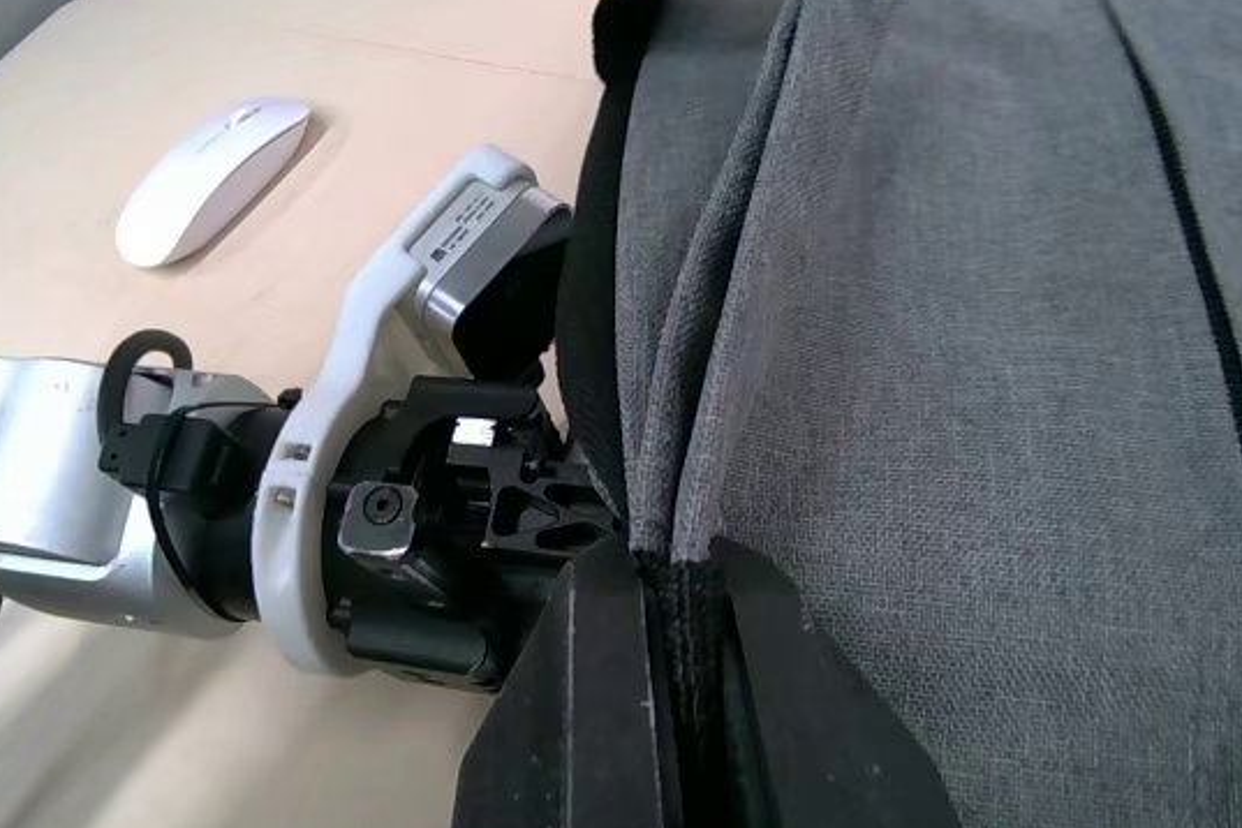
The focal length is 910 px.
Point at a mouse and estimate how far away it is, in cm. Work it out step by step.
Pixel: (230, 160)
Opposite edges: (126, 260), (286, 100)
Apparent span = √((286 - 126)² + (260 - 100)²) = 226 px
Real span ≈ 10.7 cm
Depth = focal length × real span / apparent span = 910 × 10.7 / 226 = 43.1 cm
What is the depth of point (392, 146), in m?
0.394
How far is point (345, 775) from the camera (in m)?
0.234
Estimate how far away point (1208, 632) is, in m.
0.099
